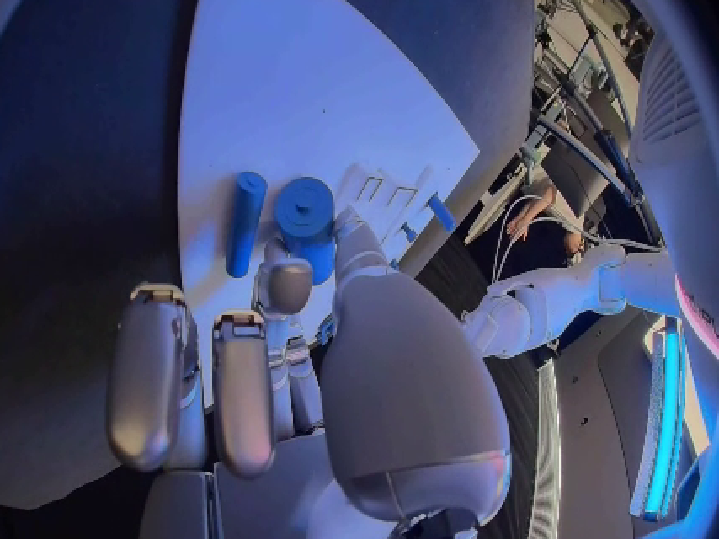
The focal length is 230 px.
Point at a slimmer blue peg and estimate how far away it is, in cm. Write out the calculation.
Position in the image: (244, 223)
Edges: (236, 277), (253, 172)
Size in the image = √((253 - 236)² + (277 - 172)²) = 106 px
True size ≈ 5.0 cm
Depth = focal length · true size / size in the image = 230 · 5.0 / 106 = 10.8 cm
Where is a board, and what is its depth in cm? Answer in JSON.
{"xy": [293, 58], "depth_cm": 7.0}
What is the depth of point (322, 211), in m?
0.120
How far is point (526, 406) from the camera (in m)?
1.587
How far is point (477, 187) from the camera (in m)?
0.459
